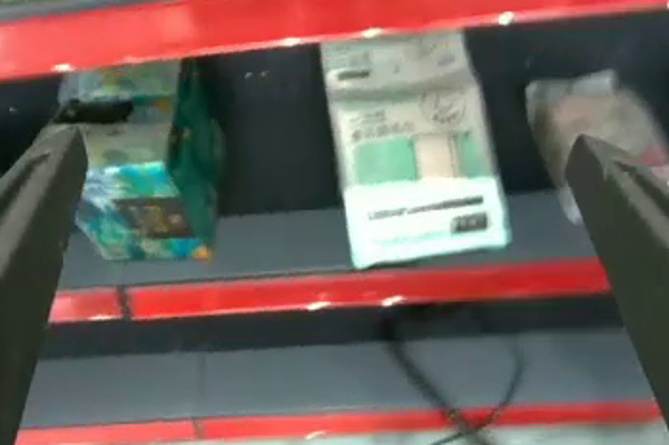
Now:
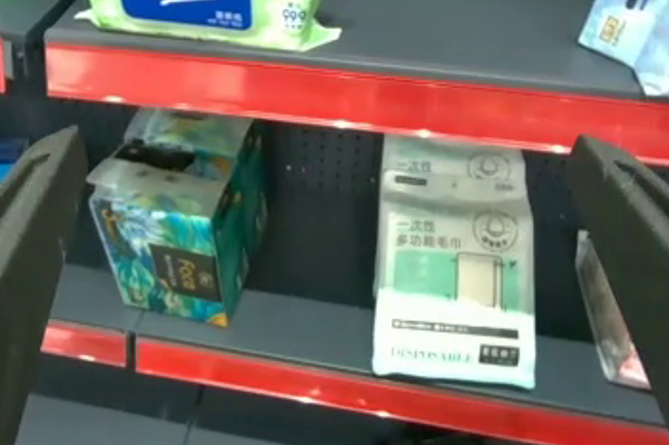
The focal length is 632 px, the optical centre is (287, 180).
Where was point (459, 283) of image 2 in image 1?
[420, 164]
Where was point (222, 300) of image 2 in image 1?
[197, 235]
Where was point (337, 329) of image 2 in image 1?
[314, 233]
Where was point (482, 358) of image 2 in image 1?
[455, 229]
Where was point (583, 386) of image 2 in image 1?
[554, 233]
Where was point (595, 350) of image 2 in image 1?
[557, 196]
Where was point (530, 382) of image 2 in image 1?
[504, 240]
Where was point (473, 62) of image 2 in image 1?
out of view
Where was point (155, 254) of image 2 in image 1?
[121, 208]
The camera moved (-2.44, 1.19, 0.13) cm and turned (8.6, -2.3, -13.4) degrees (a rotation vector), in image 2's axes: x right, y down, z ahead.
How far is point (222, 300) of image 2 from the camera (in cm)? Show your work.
In image 1: (197, 235)
Lens distortion: small
Without the rotation = (197, 235) rotated by (-8.6, 2.3, 13.4) degrees = (199, 311)
Parallax in x = 199 − 222 = -23 px
Pixels from centre = 199 − 287 = -88 px
Depth = (focal length × move right − pixels from centre × move ahead) / parallax = (632 × (-2.44) − (-88) × 0.13) / (-23) = (-1542.08 − (-11.44)) / (-23) = -1530.64 / (-23) = 66.5 cm
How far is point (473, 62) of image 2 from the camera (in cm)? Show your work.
In image 1: out of view, so can't triangulate
Depth by eye ≈ 42.5 cm
